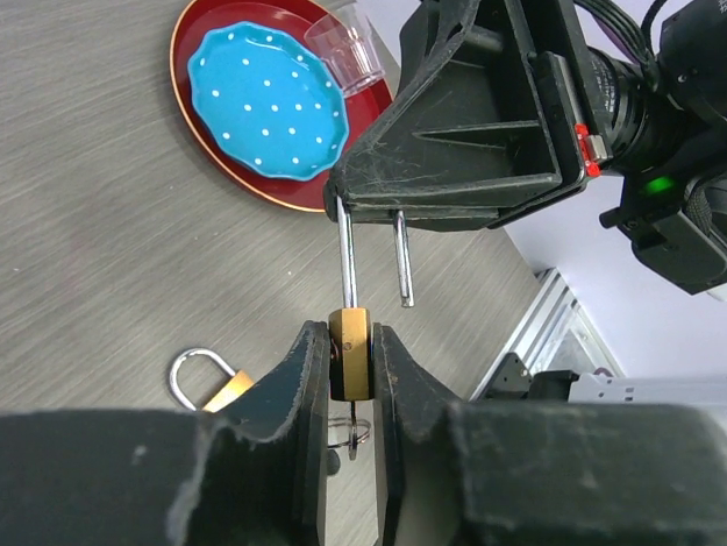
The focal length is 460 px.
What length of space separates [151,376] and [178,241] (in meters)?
0.13

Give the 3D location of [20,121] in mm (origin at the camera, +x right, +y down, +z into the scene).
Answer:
(-309, -136, 406)

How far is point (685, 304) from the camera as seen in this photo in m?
0.72

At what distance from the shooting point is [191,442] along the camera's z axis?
1.32 inches

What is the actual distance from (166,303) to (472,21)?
14.79 inches

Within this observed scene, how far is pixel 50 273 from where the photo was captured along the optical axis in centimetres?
39.1

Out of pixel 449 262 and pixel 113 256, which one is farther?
pixel 449 262

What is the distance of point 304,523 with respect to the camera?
0.237 feet

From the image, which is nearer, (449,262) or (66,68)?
(66,68)

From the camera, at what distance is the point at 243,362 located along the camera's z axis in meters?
0.47

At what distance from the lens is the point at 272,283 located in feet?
1.66

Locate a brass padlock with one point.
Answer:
[354,339]

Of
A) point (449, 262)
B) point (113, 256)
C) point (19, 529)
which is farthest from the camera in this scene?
point (449, 262)

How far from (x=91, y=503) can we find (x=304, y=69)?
0.62 m

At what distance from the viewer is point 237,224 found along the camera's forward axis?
1.639 feet

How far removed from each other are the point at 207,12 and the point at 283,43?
3.64 inches

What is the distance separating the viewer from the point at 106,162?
1.437 ft

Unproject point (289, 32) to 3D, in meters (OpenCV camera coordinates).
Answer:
(-0.098, -0.317, 0.597)
